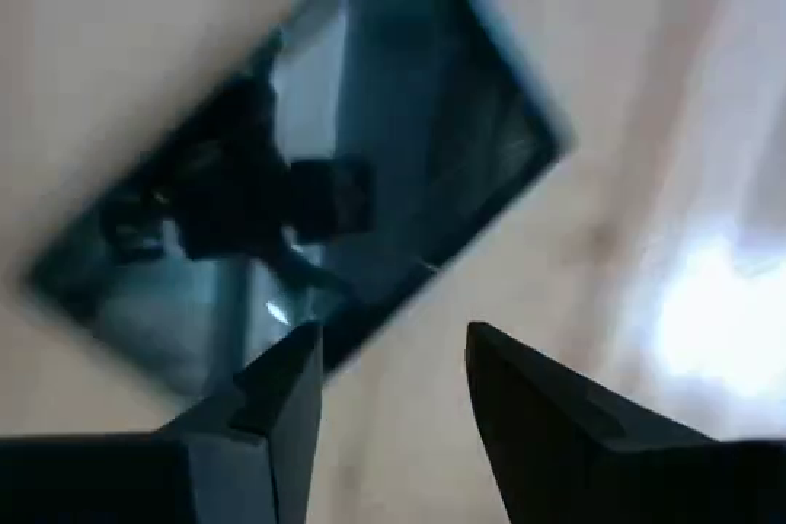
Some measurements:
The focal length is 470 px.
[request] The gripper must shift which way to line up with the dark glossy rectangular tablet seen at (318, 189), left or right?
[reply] left
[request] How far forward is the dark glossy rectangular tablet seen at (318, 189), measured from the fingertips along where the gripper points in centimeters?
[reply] ~8.0 cm
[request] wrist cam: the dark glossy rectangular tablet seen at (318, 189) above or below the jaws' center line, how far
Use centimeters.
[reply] up 1.8 cm
